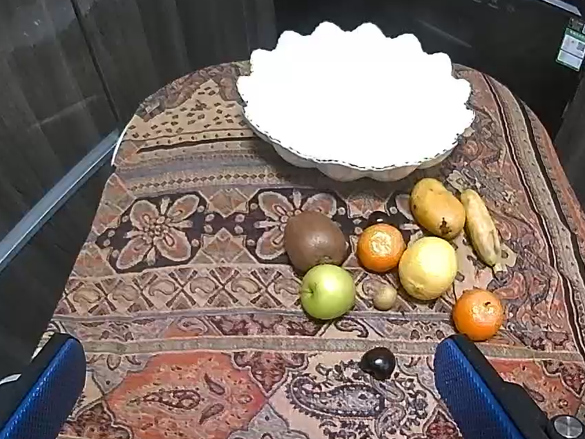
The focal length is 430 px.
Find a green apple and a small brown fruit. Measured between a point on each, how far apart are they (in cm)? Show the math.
Green apple: pixel (328, 290), depth ~ 34.7 cm
Small brown fruit: pixel (383, 294), depth ~ 36.3 cm
Difference in the image plane ~ 5.4 cm
Depth difference = 36.3 - 34.7 = 1.6 cm
Total distance = sqrt(difference in the image plane**2 + depth difference**2) = sqrt(5.4**2 + 1.6**2) = 5.6 cm
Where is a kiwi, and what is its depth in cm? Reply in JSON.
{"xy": [315, 239], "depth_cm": 37.6}
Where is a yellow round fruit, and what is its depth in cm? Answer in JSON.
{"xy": [426, 266], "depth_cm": 34.4}
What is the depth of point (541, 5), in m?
0.475
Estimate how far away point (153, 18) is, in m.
0.595
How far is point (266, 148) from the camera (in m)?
0.512
